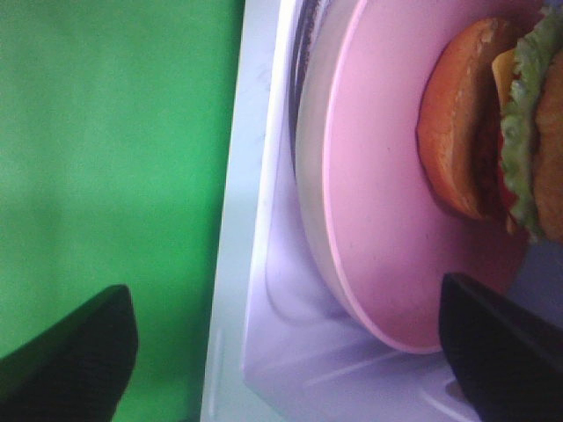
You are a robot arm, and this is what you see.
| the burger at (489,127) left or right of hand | right |
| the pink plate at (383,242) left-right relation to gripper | right |
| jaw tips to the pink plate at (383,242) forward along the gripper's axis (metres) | 0.095 |
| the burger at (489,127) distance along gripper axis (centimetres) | 11.2 |
